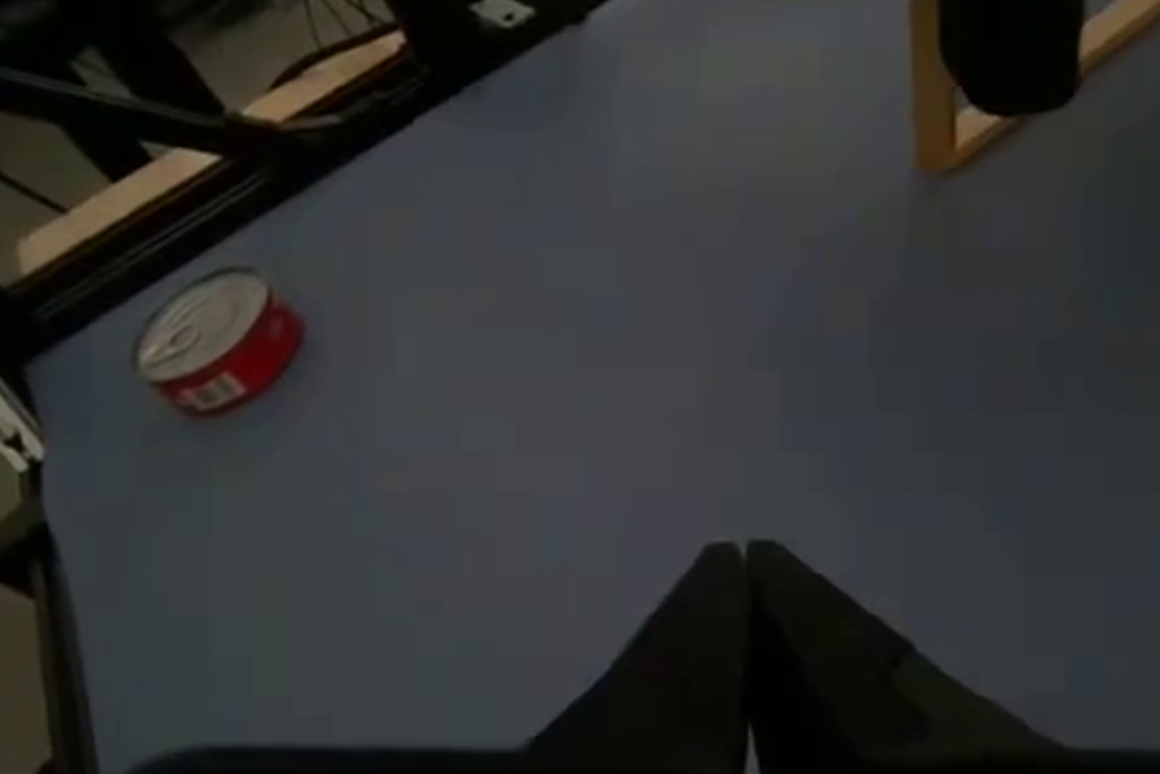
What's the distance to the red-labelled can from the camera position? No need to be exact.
approximately 440 mm
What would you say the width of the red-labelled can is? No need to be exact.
approximately 79 mm
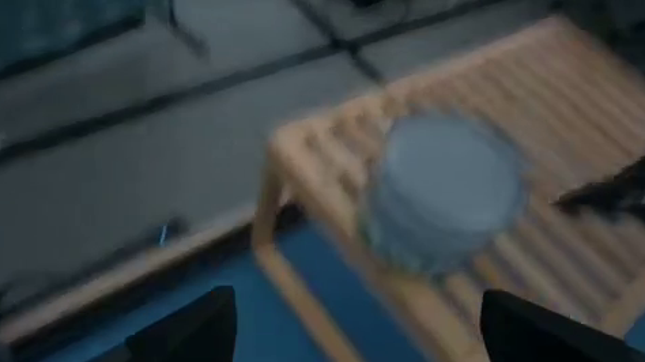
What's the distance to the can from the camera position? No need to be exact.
approximately 238 mm
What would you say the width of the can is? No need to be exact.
approximately 79 mm
